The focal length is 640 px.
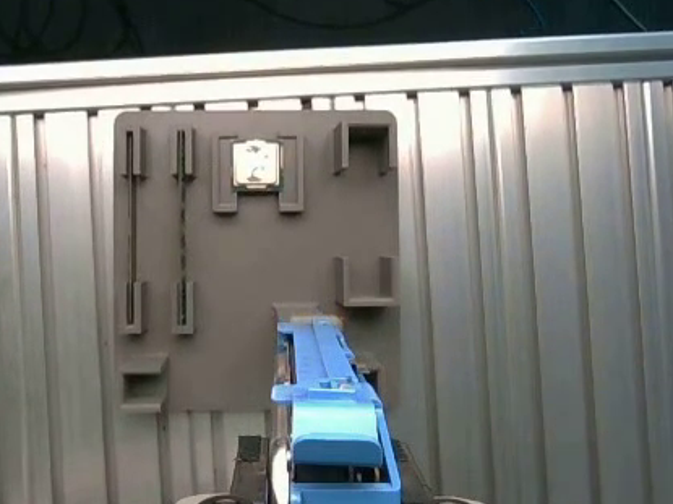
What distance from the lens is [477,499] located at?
0.49 m

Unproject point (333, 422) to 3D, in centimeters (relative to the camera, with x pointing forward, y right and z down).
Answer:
(12.9, -0.1, 3.3)

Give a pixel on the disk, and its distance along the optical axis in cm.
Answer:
(331,457), 12.4 cm

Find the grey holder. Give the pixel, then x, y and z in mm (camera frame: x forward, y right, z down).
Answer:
(240, 290), at (461, -69, 28)

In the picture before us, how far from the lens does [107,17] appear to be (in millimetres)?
1234

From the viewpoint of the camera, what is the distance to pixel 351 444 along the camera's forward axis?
0.12 metres

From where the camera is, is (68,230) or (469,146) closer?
(68,230)

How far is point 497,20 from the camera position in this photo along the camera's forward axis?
132.4 centimetres

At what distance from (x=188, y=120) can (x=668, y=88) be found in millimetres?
365

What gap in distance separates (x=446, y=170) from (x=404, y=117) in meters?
0.05

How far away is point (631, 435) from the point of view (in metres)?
0.50

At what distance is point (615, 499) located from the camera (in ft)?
1.65

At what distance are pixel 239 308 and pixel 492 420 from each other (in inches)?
8.03

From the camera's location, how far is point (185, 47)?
1254mm

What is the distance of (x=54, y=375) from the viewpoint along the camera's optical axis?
455 mm

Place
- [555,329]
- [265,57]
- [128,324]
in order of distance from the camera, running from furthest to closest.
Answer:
[555,329] → [265,57] → [128,324]

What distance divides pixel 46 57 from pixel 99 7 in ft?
0.49

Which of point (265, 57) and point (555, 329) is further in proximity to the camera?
point (555, 329)

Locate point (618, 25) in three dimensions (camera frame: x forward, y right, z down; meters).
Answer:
(1.352, 0.578, -0.468)
